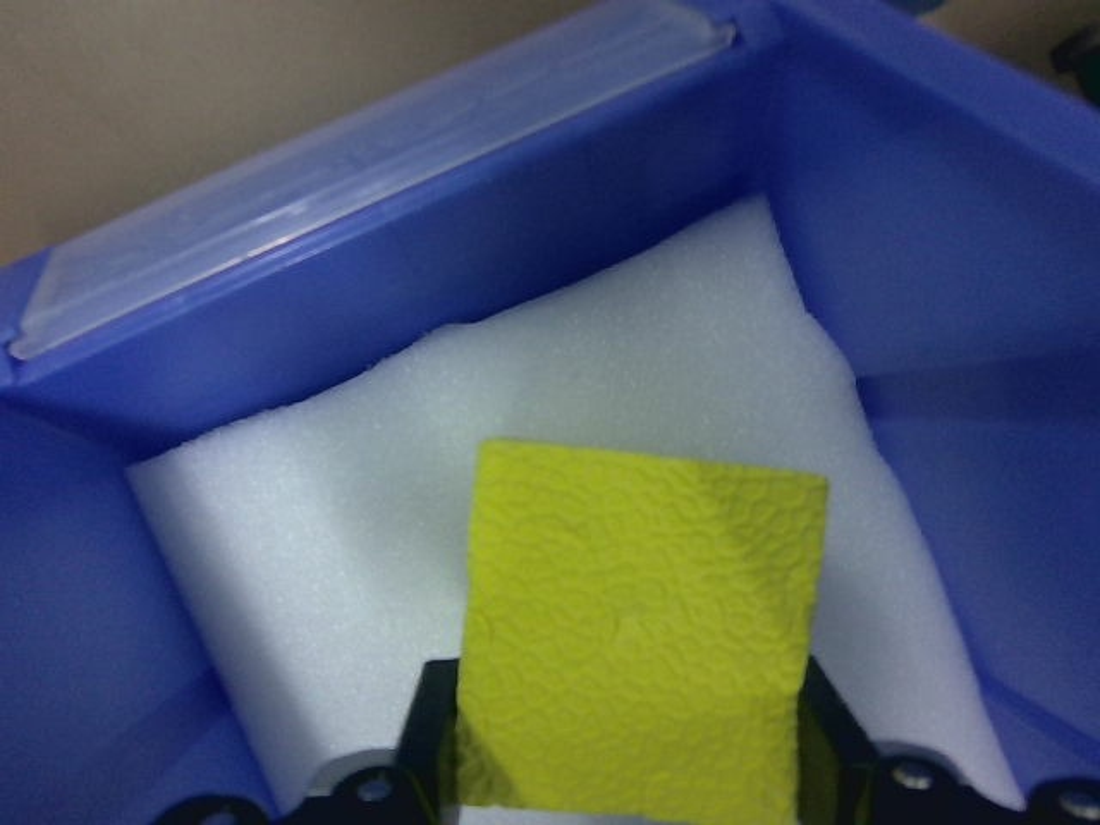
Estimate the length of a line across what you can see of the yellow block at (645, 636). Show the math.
Actual span ≈ 5.8 cm
Edge pixels: (464, 620), (808, 652)
Span in pixels = √((808 - 464)² + (652 - 620)²) = 345 px
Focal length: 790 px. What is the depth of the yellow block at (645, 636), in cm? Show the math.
Depth = focal length × actual span / span in pixels = 790 × 5.8 / 345 = 13.3 cm
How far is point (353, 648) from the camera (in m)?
0.21
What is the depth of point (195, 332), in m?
0.17
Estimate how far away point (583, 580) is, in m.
0.13
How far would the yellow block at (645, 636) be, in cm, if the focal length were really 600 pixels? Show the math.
Depth = focal length × actual span / span in pixels = 600 × 5.8 / 345 = 10.1 cm
